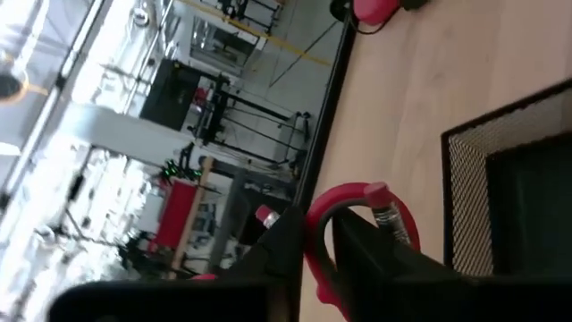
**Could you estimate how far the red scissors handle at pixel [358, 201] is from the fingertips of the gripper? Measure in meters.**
0.019 metres

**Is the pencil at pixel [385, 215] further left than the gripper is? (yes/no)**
no

